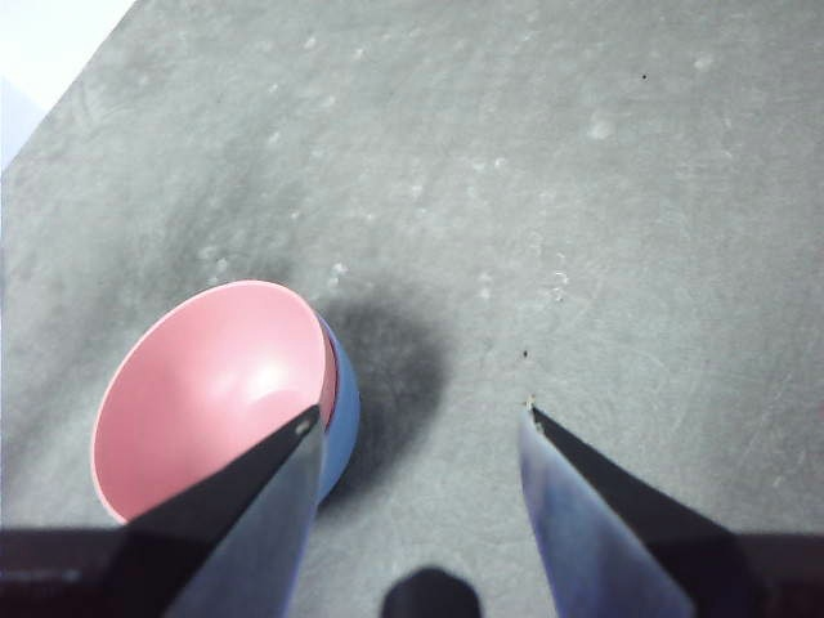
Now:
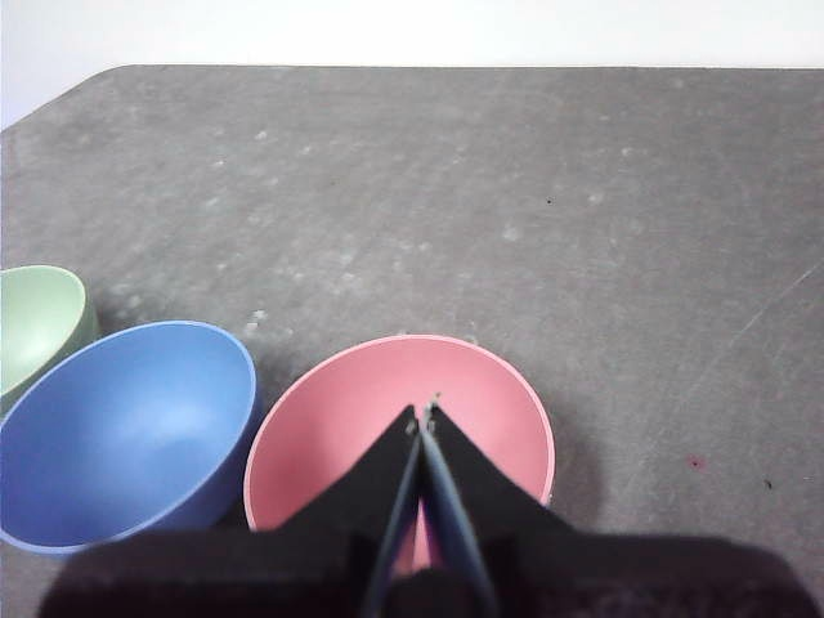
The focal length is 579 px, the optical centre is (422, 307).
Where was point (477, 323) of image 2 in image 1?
[566, 255]
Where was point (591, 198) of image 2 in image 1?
[698, 64]
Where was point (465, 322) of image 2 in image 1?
[552, 255]
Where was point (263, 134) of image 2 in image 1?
[312, 41]
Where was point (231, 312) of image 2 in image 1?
[311, 268]
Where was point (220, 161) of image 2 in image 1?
[275, 84]
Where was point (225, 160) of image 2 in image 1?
[279, 82]
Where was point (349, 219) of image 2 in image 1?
[414, 138]
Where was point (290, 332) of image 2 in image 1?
[370, 286]
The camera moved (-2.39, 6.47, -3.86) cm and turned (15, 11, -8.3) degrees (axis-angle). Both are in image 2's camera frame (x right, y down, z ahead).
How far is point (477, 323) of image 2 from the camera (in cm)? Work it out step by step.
Same point in image 1: (566, 255)
Lens distortion: small
Without the rotation = (566, 255) rotated by (-15, -11, 8.3) degrees = (448, 420)
Shift in y = 420 − 323 = 97 px
Pixels from centre = 420 − 307 = 113 px
Depth = (focal length × move down − pixels from centre × move ahead) ÷ shift = (579 × 6.47 − 113 × (-3.86)) ÷ 97 = (3746.13 − (-436.18)) ÷ 97 = 4182.31 ÷ 97 = 43.1 cm
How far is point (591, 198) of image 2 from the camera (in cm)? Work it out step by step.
Same point in image 1: (698, 64)
Lens distortion: small
Without the rotation = (698, 64) rotated by (-15, -11, 8.3) degrees = (577, 267)
Shift in y = 267 − 198 = 69 px
Pixels from centre = 267 − 307 = -40 px
Depth = (focal length × move down − pixels from centre × move ahead) ÷ shift = (579 × 6.47 − (-40) × (-3.86)) ÷ 69 = (3746.13 − 154.4) ÷ 69 = 3591.73 ÷ 69 = 52.1 cm
